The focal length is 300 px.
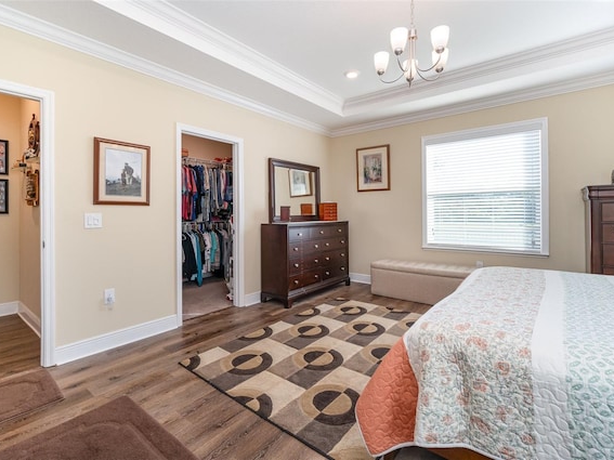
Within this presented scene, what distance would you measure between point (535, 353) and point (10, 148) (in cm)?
519

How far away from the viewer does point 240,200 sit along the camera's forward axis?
150 inches

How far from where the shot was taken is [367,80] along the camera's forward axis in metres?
3.71

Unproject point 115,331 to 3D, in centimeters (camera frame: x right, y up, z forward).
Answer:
(-171, -91, 270)

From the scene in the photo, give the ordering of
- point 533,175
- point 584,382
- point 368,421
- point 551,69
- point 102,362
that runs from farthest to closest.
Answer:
1. point 533,175
2. point 551,69
3. point 102,362
4. point 368,421
5. point 584,382

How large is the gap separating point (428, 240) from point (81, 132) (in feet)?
13.7

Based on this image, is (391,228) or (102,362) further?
(391,228)

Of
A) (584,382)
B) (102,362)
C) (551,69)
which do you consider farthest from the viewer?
(551,69)

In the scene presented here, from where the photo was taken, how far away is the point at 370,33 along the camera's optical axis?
9.02 feet

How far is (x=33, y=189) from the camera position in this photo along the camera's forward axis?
303 centimetres

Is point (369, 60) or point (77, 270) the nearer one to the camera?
point (77, 270)

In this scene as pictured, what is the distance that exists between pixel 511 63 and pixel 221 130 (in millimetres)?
3232

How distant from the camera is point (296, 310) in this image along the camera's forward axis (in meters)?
3.66

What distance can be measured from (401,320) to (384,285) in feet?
3.20

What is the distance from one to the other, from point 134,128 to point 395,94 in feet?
10.1

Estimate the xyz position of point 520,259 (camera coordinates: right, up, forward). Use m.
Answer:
(2.62, -0.36, 3.73)

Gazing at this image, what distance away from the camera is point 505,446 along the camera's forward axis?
1069mm

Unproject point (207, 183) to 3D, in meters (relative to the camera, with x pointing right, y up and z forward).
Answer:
(-1.61, 0.75, 4.88)

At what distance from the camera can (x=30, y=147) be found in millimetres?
3114

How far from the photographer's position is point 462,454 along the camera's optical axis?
3.96ft

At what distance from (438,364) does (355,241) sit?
3926 mm

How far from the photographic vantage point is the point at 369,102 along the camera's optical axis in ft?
13.8

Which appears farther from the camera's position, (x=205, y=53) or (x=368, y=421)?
(x=205, y=53)
